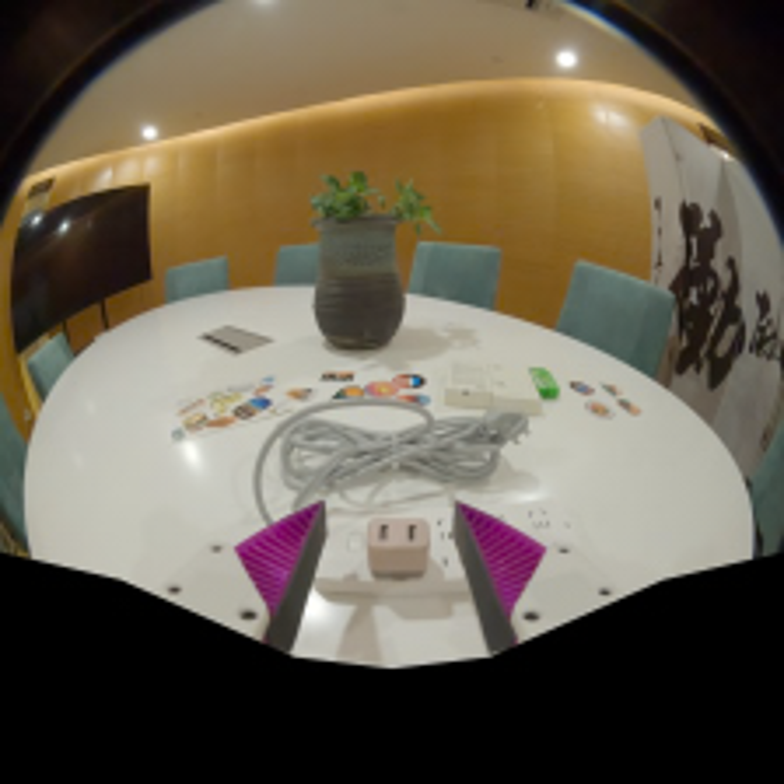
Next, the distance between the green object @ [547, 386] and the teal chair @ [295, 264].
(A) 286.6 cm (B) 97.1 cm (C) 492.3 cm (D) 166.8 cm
D

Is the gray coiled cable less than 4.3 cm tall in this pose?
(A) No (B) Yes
A

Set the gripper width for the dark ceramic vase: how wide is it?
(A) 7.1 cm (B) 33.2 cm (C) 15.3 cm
C

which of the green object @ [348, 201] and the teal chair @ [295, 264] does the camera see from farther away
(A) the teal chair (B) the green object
A

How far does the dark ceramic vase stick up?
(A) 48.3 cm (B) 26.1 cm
B

